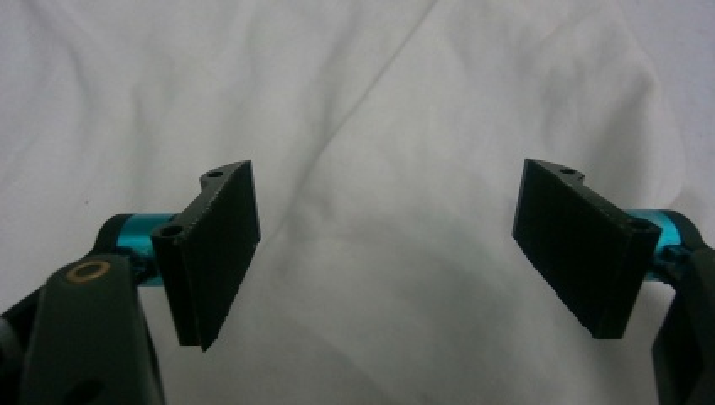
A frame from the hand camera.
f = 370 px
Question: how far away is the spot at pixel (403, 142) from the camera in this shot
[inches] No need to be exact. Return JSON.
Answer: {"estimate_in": 5}

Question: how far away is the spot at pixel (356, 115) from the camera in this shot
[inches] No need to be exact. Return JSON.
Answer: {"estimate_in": 5}

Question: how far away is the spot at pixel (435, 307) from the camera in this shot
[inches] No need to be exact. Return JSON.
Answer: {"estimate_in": 4}

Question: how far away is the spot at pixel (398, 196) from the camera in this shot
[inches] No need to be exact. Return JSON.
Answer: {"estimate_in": 5}

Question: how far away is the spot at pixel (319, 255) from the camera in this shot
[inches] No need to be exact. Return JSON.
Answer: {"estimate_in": 4}

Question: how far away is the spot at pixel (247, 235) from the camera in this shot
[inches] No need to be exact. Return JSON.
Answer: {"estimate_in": 4}

